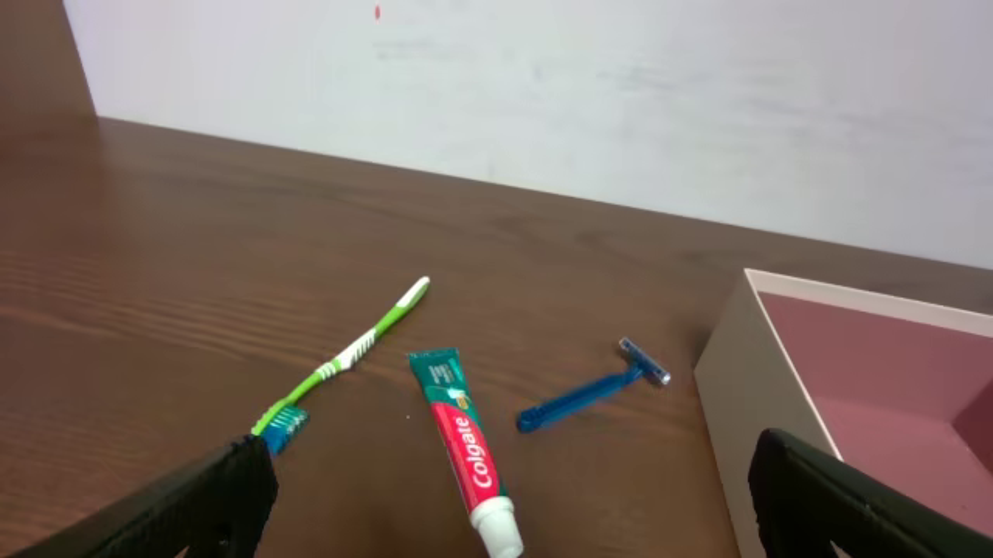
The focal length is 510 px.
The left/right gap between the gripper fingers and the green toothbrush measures 12.0 cm to the left.
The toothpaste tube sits 23.3 cm from the gripper's fingertips.
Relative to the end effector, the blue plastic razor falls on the right.
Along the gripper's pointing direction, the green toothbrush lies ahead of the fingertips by 14.1 cm.
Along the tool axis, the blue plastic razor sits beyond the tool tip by 17.8 cm.
